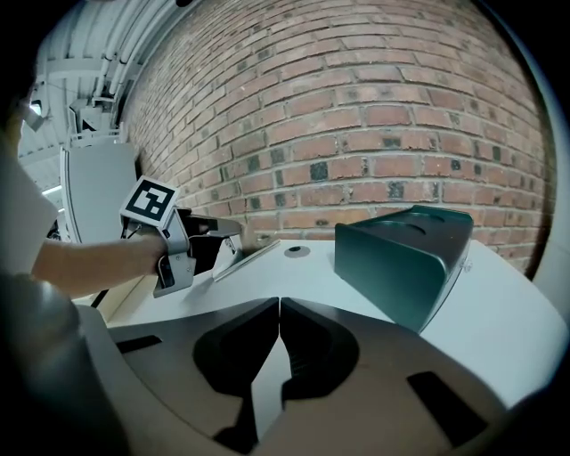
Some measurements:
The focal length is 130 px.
Looking through the camera, the spot at 183,178 is about 50 cm away.
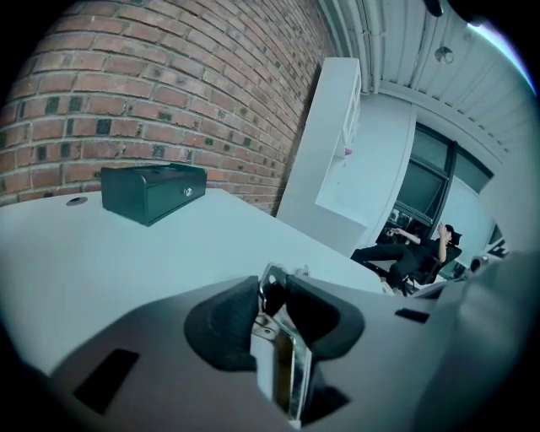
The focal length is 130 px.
Looking through the camera, the spot at 325,149 is about 72 cm away.
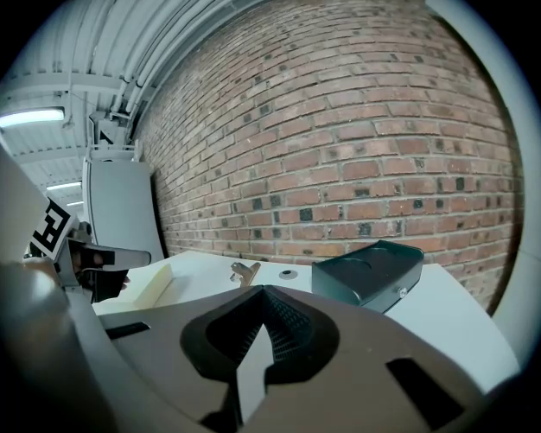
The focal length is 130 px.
Looking through the camera, the spot at 332,148 is about 35 cm away.
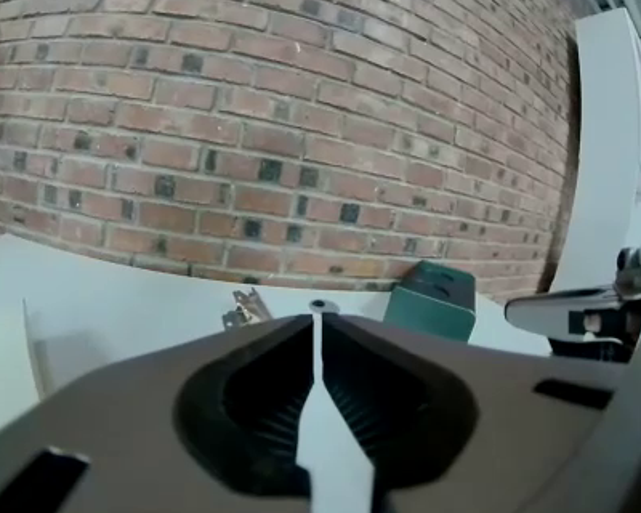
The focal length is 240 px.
Looking through the camera, the spot at 486,172 is about 57 cm away.
